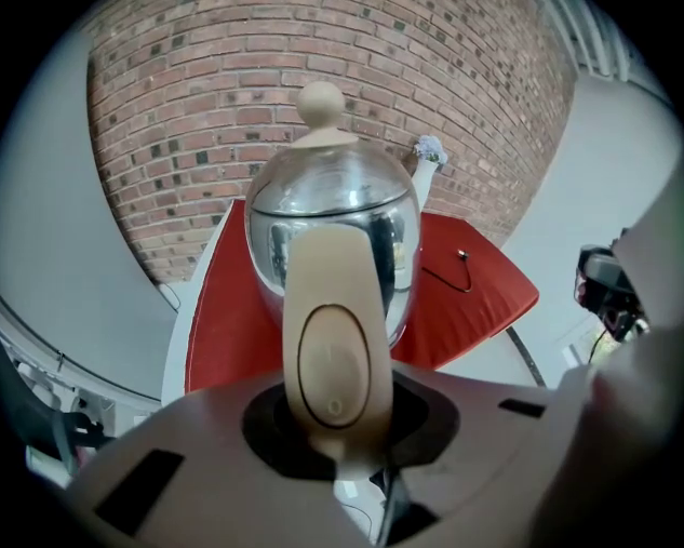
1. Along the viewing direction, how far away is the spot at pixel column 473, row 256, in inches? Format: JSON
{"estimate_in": 20.0}
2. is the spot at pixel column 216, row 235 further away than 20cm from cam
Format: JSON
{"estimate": true}
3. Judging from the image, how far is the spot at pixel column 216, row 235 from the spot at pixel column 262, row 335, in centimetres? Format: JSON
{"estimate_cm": 31.6}
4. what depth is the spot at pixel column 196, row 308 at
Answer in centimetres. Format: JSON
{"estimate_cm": 21.8}
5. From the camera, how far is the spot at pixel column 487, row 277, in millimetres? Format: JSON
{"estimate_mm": 433}
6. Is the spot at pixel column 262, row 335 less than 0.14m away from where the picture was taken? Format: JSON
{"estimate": false}
